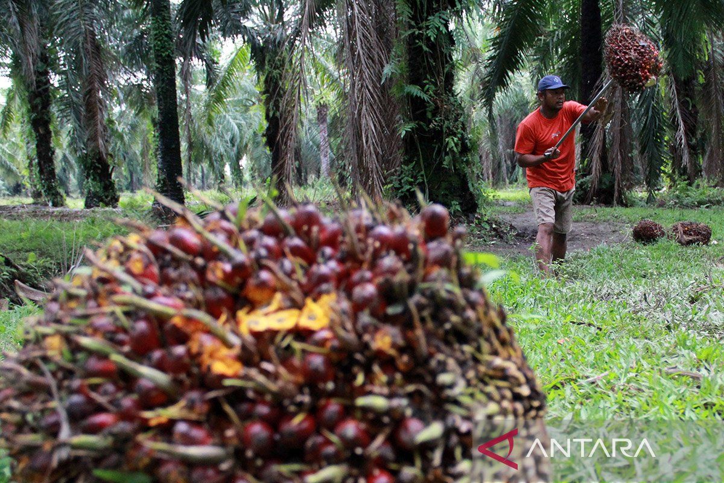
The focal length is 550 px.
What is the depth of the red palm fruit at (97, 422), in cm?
88.0
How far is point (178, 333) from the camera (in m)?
0.912
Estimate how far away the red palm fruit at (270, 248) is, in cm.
99.7
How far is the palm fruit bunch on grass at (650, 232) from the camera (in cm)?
587.5
